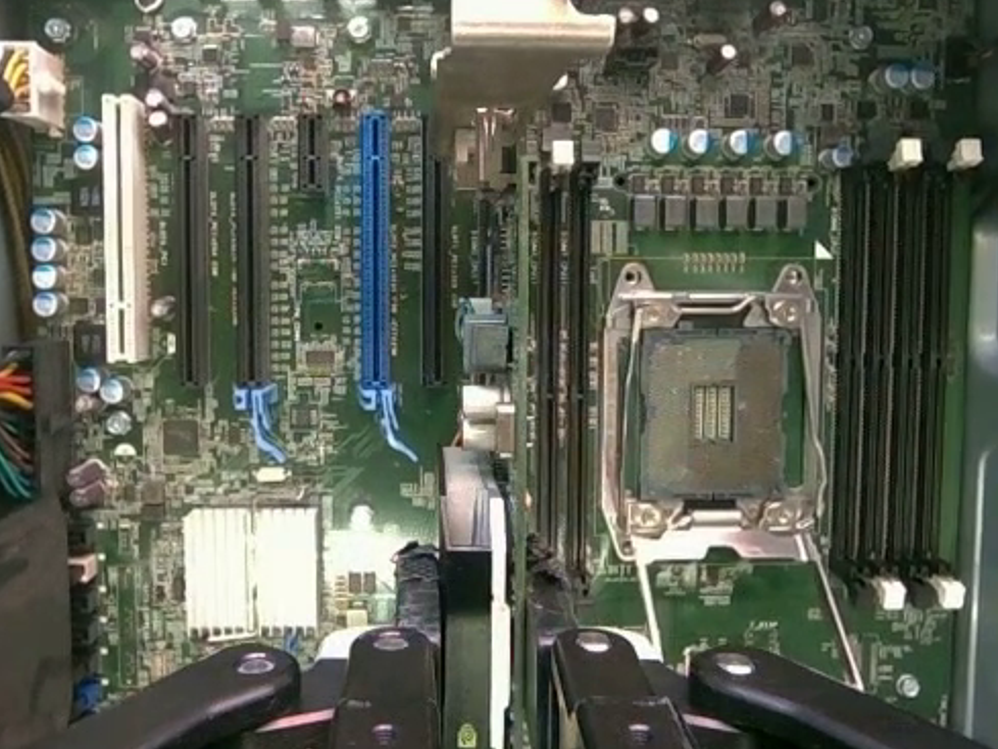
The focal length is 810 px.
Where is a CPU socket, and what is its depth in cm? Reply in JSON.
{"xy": [711, 376], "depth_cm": 27.5}
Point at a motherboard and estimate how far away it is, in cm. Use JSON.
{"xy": [294, 288], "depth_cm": 27.2}
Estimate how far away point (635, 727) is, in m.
0.084
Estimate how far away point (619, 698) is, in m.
0.091
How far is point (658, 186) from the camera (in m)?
0.272
